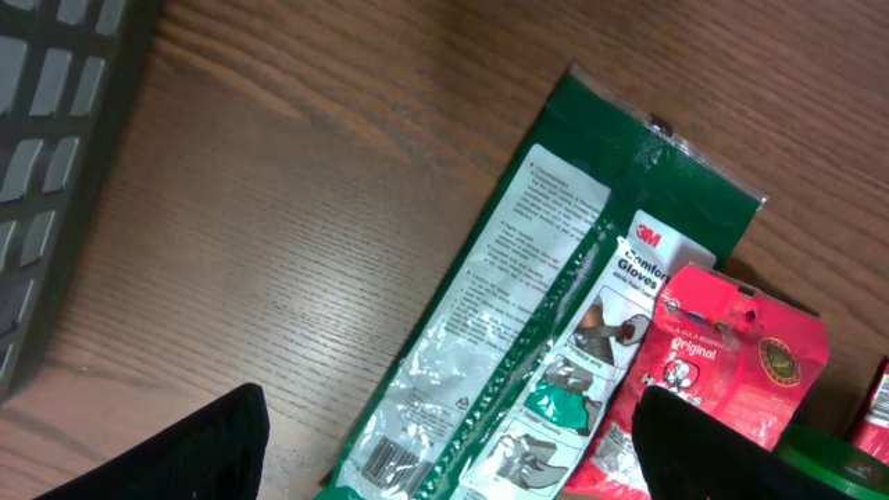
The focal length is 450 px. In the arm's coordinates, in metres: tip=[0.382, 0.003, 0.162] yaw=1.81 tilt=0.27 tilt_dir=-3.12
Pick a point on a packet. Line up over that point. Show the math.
Packet: pixel (613, 207)
Going straight down, the gripper lands at: (429, 252)
Gap right in the picture ≈ 0.102 m
Gap up in the picture ≈ 0.028 m
Picture right, in the arm's axes = (cos(yaw), sin(yaw)) = (cos(1.81), sin(1.81)) = (-0.237, 0.972)
Picture up, in the arm's axes = (-sin(yaw), cos(yaw)) = (-0.972, -0.237)
Move = gap right * picture right + gap up * picture up = 0.102 * (-0.237, 0.972) + 0.028 * (-0.972, -0.237) = (-0.051, 0.093) m
Goal = tip + move = (0.382, 0.003) + (-0.051, 0.093) = (0.331, 0.096) m
Distance to move = sqrt((-0.051)^2 + 0.093^2) = 0.106 m
Lined up before the move (within 0.02 m)? 0.106 >= 0.02, so no
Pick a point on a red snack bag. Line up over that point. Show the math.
Red snack bag: pixel (732, 352)
Going straight down, the gripper lands at: (429, 252)
Gap right in the picture ≈ 0.168 m
Gap up in the picture ≈ -0.051 m
Picture right, in the arm's axes = (cos(yaw), sin(yaw)) = (cos(1.81), sin(1.81)) = (-0.237, 0.972)
Picture up, in the arm's axes = (-sin(yaw), cos(yaw)) = (-0.972, -0.237)
Move = gap right * picture right + gap up * picture up = 0.168 * (-0.237, 0.972) + (-0.051) * (-0.972, -0.237) = (0.010, 0.175) m
Goal = tip + move = (0.382, 0.003) + (0.010, 0.175) = (0.392, 0.178) m
Distance to move = sqrt(0.010^2 + 0.175^2) = 0.175 m
Lined up before the move (within 0.02 m)? 0.175 >= 0.02, so no
